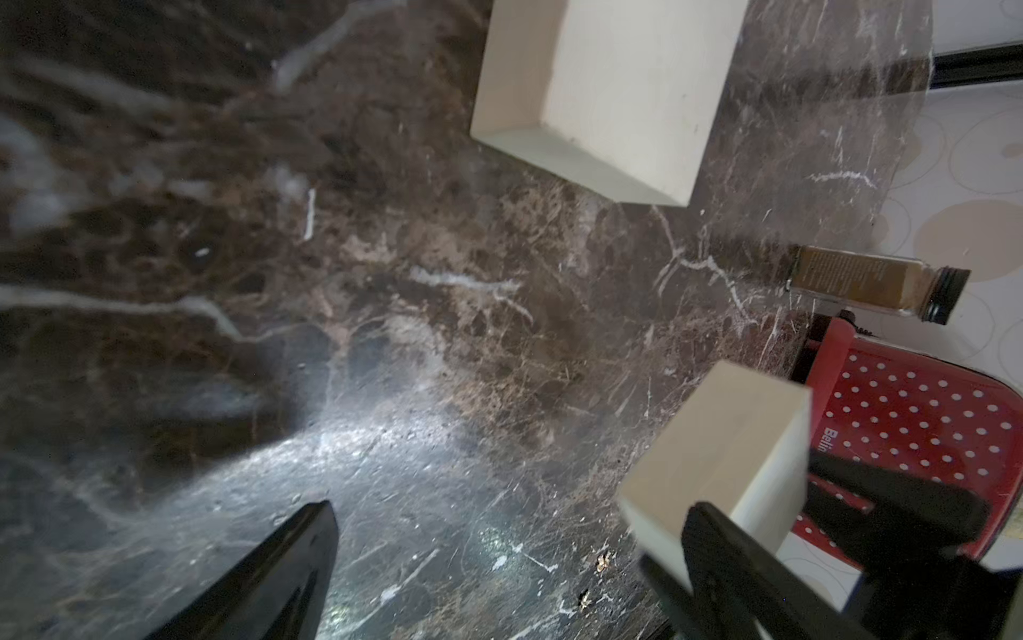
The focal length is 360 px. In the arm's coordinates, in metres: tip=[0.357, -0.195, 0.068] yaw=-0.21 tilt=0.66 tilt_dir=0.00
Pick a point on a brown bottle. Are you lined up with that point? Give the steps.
Brown bottle: at (882, 283)
Where the gripper would land, going straight down: (418, 420)
Offset right in the image ≈ 0.380 m
Offset up in the image ≈ 0.004 m
Image right, in the arm's axes = (cos(yaw), sin(yaw)) = (cos(-0.21), sin(-0.21)) = (0.978, -0.208)
Image up, in the arm's axes = (-sin(yaw), cos(yaw)) = (0.208, 0.978)
Move = offset right × image right + offset up × image up = 0.380 × (0.978, -0.208) + 0.004 × (0.208, 0.978) = (0.372, -0.075) m
New position = tip + move = (0.357, -0.195) + (0.372, -0.075) = (0.729, -0.270) m
Length of the move = √(0.372² + (-0.075)²) = 0.379 m
Lined up (within 0.02 m)? 0.379 ≥ 0.02, so no
